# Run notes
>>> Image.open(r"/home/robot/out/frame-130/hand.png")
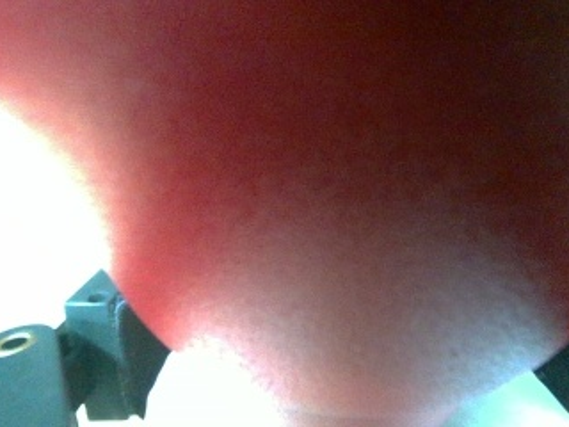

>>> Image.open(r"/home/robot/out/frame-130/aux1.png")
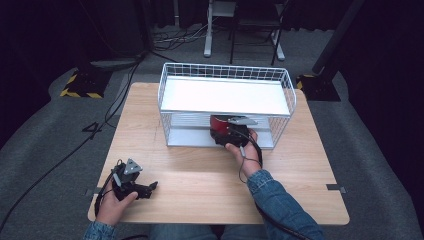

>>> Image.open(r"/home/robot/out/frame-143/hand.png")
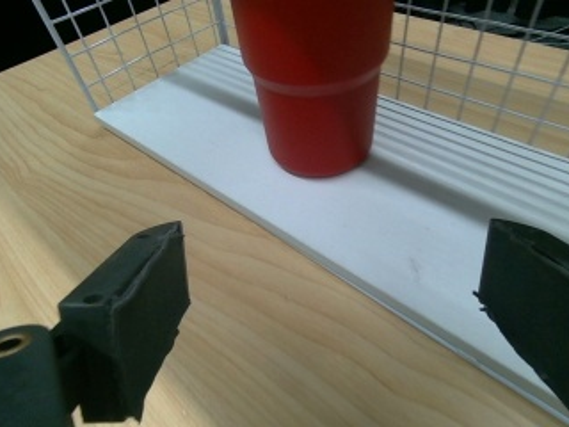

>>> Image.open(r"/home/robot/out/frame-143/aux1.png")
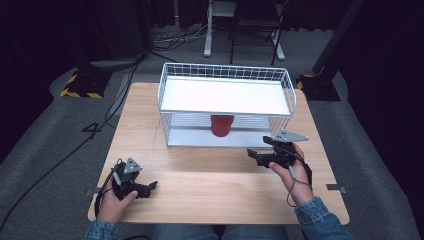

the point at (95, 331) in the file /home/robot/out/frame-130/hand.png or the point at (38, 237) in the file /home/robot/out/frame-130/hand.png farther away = the point at (38, 237) in the file /home/robot/out/frame-130/hand.png
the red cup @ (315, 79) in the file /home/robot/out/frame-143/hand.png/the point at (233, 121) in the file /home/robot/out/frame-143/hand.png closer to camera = the red cup @ (315, 79) in the file /home/robot/out/frame-143/hand.png
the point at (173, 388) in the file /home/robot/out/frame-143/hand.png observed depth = 0.188 m
